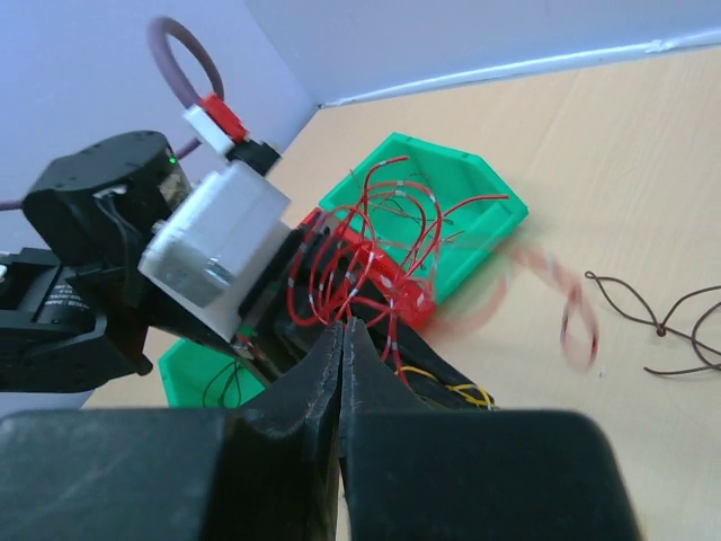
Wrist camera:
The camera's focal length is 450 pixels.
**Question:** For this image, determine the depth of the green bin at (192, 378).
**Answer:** 18.5 inches

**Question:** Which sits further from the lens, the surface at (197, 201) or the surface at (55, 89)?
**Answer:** The surface at (55, 89)

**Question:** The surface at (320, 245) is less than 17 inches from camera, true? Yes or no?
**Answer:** Yes

